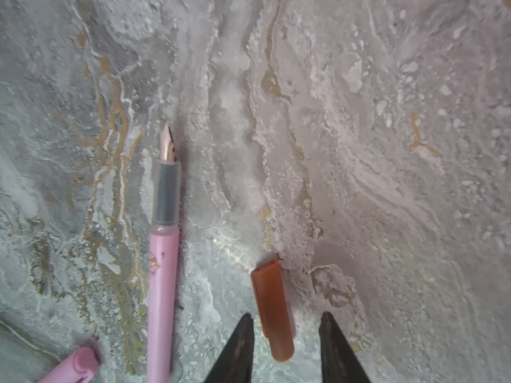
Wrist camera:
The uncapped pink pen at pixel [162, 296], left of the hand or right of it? left
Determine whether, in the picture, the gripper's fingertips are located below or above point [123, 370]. above
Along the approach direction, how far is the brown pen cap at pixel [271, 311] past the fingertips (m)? 0.006 meters
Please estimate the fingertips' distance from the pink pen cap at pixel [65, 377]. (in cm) 12.2 centimeters
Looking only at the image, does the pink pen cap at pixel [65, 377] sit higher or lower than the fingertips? lower
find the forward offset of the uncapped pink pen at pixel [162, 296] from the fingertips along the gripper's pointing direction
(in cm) 1.3 centimeters
